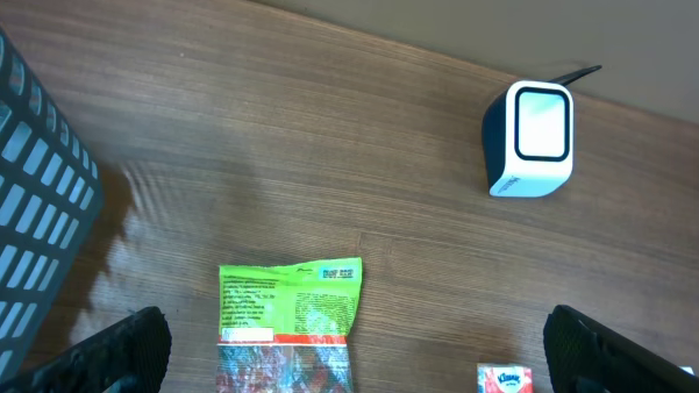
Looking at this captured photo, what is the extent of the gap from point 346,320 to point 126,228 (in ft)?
0.795

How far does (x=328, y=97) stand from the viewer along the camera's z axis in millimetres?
481

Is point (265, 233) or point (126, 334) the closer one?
point (126, 334)

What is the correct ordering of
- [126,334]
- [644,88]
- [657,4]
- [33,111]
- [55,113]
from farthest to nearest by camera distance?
[644,88], [657,4], [55,113], [33,111], [126,334]

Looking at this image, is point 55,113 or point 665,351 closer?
point 55,113

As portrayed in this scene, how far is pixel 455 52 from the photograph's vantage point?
0.532 meters

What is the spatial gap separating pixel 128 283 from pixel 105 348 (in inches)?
13.59

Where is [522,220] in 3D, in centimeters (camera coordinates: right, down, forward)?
(21.8, 3.0, 46.8)

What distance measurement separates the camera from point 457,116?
1.653 feet

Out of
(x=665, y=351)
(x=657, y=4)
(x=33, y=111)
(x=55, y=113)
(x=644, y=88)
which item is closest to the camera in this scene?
(x=33, y=111)

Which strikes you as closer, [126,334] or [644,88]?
[126,334]

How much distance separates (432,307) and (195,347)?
0.244 meters

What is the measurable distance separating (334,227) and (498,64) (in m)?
0.343

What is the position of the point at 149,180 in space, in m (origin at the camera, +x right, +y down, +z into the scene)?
(-0.215, -0.017, 0.408)

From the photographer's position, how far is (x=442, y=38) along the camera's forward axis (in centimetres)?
51.4

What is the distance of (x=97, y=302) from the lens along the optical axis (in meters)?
0.361

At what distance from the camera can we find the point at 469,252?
442 millimetres

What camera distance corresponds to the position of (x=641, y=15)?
0.422 meters

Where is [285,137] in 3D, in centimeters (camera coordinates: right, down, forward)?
(-7.6, -7.0, 45.2)

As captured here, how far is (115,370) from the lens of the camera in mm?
77

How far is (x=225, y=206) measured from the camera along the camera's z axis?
0.412 metres

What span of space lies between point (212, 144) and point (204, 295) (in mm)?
168

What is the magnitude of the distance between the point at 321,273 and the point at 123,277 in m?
0.193
